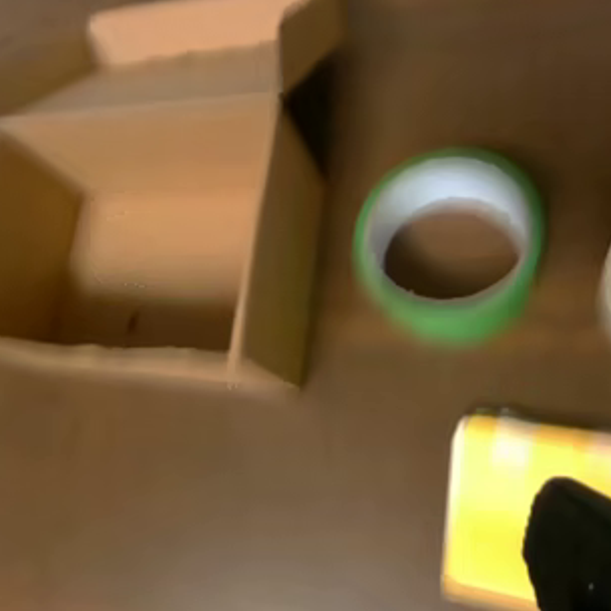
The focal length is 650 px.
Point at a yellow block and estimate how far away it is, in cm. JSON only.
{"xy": [511, 453], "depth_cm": 31.4}
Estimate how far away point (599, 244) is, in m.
0.34
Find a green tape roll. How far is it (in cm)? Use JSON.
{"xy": [457, 179], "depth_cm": 34.6}
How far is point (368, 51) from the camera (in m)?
0.42
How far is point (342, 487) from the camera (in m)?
0.36
